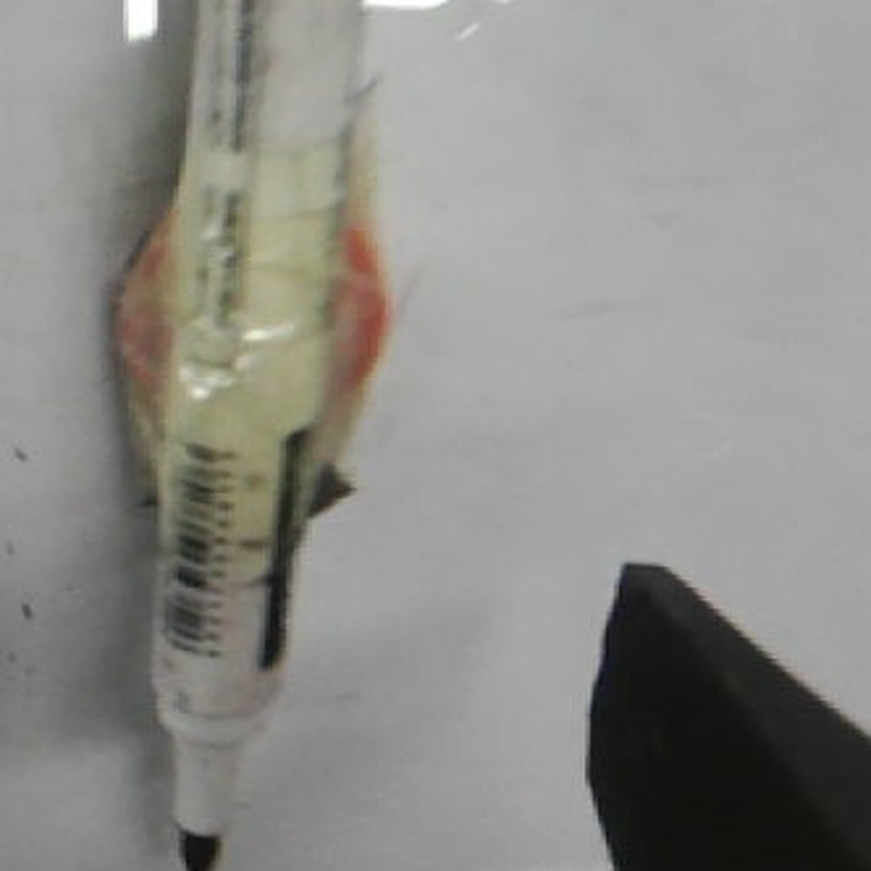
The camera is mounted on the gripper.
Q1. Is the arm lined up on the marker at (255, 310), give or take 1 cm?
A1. Nope.

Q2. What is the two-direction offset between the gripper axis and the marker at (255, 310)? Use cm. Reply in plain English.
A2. The gripper should go 0.3 cm left and 2.5 cm up.

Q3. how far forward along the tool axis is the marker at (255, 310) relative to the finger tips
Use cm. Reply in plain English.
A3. That'd be 1.9 cm.

